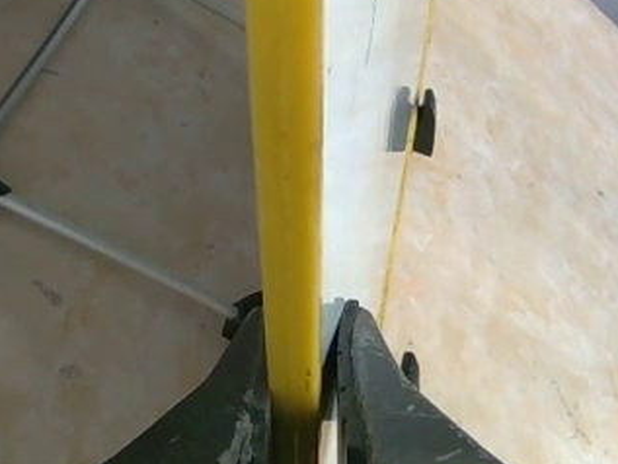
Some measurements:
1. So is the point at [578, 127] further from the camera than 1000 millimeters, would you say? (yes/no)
No
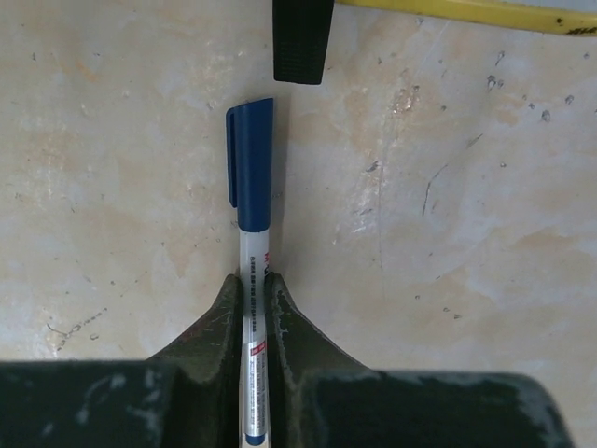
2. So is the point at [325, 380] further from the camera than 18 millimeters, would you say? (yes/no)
Yes
